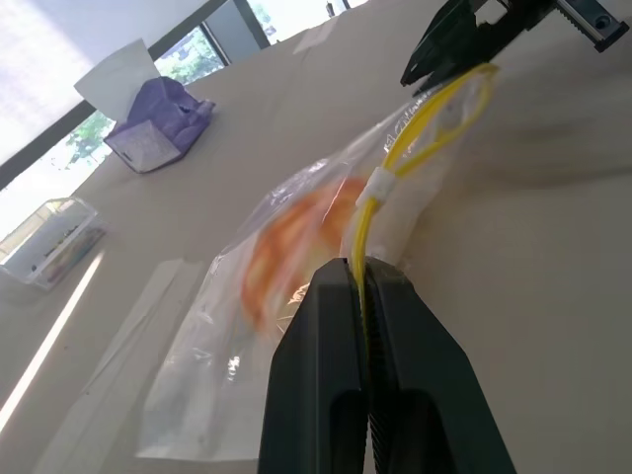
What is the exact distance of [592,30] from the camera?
0.612 feet

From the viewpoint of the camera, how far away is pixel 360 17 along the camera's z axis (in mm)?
530

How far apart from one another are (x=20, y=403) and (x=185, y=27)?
1.021 meters

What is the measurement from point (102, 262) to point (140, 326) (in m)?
0.147

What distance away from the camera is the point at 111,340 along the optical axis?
0.280 metres

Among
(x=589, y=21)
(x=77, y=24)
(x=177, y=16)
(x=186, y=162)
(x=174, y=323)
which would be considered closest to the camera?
(x=589, y=21)

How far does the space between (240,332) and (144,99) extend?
0.376m

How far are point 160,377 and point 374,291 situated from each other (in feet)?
0.634

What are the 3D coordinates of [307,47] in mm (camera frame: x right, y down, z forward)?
(-12, -279, 555)

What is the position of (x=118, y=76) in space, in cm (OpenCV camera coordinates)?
(-23.6, -19.9, 46.3)

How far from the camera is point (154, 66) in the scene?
1.647 feet

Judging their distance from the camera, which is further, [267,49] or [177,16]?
[177,16]

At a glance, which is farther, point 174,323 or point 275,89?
point 275,89

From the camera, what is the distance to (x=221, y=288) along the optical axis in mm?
252

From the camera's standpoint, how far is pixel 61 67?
770 millimetres

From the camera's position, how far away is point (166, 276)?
0.997ft

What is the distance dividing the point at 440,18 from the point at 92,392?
0.315m

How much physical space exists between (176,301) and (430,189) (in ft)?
0.607

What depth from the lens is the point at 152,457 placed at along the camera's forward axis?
0.188 m

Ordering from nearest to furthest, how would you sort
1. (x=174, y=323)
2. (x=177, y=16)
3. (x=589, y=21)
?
(x=589, y=21) < (x=174, y=323) < (x=177, y=16)

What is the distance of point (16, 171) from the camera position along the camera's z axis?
699mm

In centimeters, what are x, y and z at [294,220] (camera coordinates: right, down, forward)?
(-1.2, -1.2, 22.1)

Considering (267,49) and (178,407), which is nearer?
(178,407)
